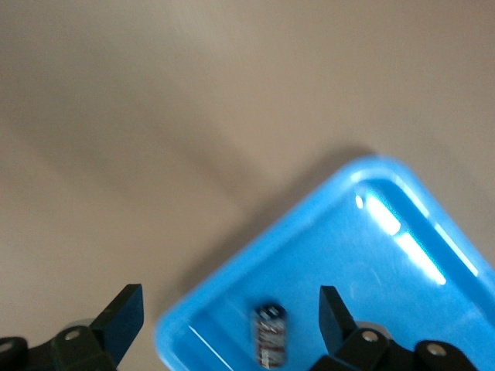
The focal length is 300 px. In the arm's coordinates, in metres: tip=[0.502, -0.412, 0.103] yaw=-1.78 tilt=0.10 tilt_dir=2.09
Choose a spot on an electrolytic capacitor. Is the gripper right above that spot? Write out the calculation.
Electrolytic capacitor: at (271, 328)
Where the gripper would land: (243, 254)
Error right in the image ≈ 0.020 m
Error up in the image ≈ -0.066 m
Image right, in the arm's axes = (cos(yaw), sin(yaw)) = (cos(-1.78), sin(-1.78)) = (-0.208, -0.978)
Image up, in the arm's axes = (-sin(yaw), cos(yaw)) = (0.978, -0.208)
Move = error right × image right + error up × image up = 0.020 × (-0.208, -0.978) + (-0.066) × (0.978, -0.208) = (-0.069, -0.006) m
Target = tip + move = (0.502, -0.412) + (-0.069, -0.006) = (0.433, -0.418) m
Distance to move = √((-0.069)² + (-0.006)²) = 0.069 m
Lined up (within 0.02 m)? 0.069 ≥ 0.02, so no
